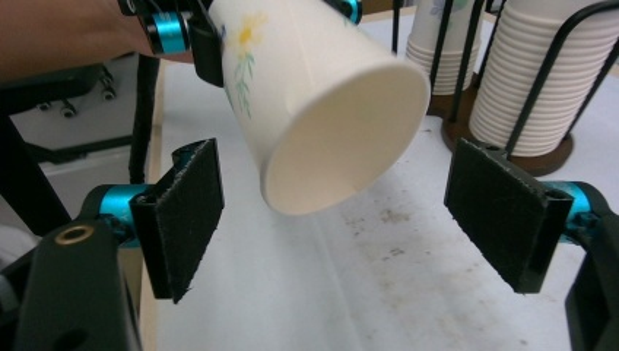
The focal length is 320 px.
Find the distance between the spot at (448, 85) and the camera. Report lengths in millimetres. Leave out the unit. 323
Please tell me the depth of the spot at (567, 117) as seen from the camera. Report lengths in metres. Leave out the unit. 0.238
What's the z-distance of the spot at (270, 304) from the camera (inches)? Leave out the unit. 7.8
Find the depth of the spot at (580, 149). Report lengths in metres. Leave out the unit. 0.273
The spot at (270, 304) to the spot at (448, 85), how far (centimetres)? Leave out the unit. 27.1
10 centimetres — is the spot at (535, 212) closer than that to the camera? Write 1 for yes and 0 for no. 1
